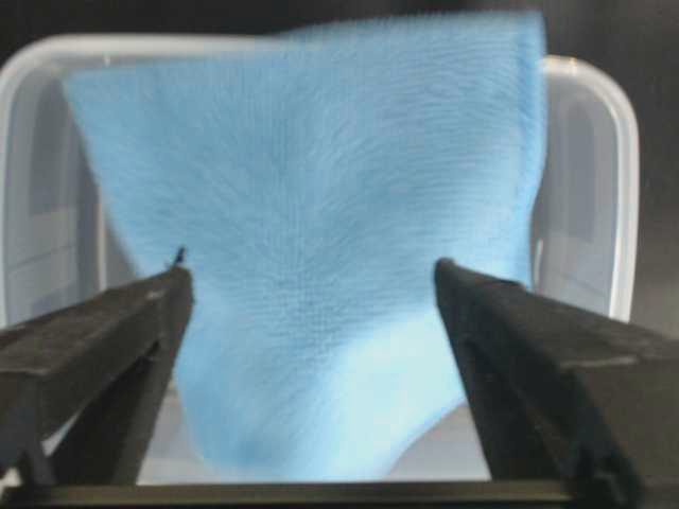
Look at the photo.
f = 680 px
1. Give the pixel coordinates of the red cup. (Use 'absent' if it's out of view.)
absent
2. Do you have the container in sight? Answer yes or no.
yes
